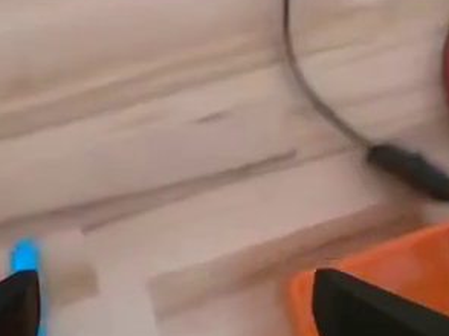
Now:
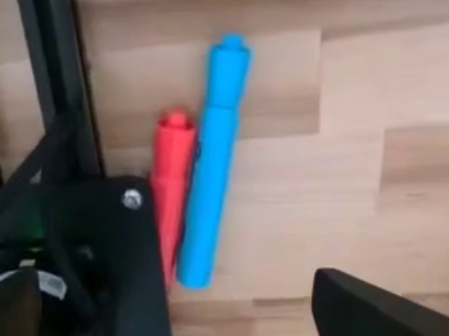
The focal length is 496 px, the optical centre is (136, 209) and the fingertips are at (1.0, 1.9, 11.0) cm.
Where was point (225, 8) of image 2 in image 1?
[14, 226]
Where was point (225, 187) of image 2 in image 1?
out of view
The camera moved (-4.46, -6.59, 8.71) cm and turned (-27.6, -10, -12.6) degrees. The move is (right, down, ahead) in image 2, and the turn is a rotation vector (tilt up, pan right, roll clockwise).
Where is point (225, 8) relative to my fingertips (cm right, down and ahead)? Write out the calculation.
In image 1: (14, 226)
Lens distortion: small
With the camera's turn undone = (14, 226) rotated by (27.6, 10, 12.6) degrees = (122, -46)
Shift in x = 122 - 225 = -103 px
Pixels from centre = 122 - 136 = -14 px
Depth = (focal length · move right - pixels from centre · move ahead) / shift = (496 · (-4.46) - (-14) · 8.71) / (-103) = (-2212.16 - (-121.94)) / (-103) = -2090.22 / (-103) = 20.3 cm
Right of the camera = (x - centre x) · depth / focal length = (225 - 136) · 20.3 / 496 = 3.6 cm
Down from the camera = (y - centre y) · depth / focal length = (8 - 209) · 20.3 / 496 = -8.2 cm
Offset = (right, down, depth) - fingertips = (3.6, -8.2, 20.3) - (1.0, 1.9, 11.0) = (2.6, -10.1, 9.3) cm
Would the fingertips close on that exact spot? no
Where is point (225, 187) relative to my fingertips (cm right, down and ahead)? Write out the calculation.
In image 1: out of view, so can't triangulate
Depth ≈ 22.9 cm
Right of the camera = (x - centre x) · depth / focal length = (225 - 136) · 22.9 / 496 = 4.1 cm
Down from the camera = (y - centre y) · depth / focal length = (187 - 209) · 22.9 / 496 = -1.0 cm
Offset = (right, down, depth) - fingertips = (4.1, -1.0, 22.9) - (1.0, 1.9, 11.0) = (3.1, -2.9, 11.9) cm
Would the fingertips close on that exact spot? no
